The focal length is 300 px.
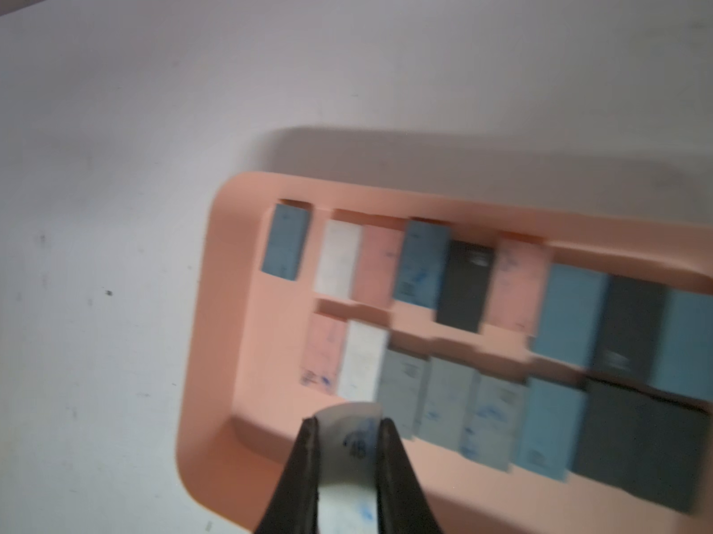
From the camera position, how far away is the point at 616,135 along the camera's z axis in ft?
0.513

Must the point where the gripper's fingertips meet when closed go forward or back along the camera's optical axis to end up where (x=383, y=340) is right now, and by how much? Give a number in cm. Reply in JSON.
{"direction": "forward", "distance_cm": 8.1}

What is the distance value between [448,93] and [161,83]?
0.224 metres

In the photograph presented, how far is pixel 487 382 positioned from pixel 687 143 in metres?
0.146

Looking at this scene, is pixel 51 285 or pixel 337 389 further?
pixel 51 285

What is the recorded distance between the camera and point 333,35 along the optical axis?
0.648ft

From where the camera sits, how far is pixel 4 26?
0.289 meters

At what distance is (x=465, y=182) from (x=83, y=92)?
33.4cm

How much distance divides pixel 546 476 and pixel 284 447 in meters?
0.155

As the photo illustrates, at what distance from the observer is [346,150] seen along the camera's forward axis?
195mm

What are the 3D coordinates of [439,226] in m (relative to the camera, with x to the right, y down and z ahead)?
(0.046, -0.021, 0.169)

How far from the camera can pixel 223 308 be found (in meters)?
0.198

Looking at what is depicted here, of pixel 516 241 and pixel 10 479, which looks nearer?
pixel 516 241

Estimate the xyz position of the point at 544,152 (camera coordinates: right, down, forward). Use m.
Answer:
(0.101, -0.058, 0.165)

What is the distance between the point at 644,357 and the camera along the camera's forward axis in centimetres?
14.5

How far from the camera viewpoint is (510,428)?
15.8 centimetres

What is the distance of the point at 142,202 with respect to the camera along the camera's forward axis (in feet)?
0.791

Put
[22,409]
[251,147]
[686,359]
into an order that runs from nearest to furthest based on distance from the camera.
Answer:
[686,359] < [251,147] < [22,409]

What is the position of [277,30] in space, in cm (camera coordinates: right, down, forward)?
(-5.6, -15.5, 20.8)

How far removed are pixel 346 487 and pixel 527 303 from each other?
4.79 inches

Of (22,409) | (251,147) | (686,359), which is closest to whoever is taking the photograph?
(686,359)

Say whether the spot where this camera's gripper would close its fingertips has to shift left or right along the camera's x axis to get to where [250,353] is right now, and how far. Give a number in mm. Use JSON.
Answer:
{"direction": "left", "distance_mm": 74}

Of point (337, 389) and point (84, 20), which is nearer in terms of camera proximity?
point (337, 389)

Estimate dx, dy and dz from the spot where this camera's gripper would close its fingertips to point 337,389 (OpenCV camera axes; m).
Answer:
(-0.010, 0.021, 0.091)

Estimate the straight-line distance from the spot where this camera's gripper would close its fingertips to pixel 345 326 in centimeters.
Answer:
9.0

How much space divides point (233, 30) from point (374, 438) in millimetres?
265

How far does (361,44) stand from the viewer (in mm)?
192
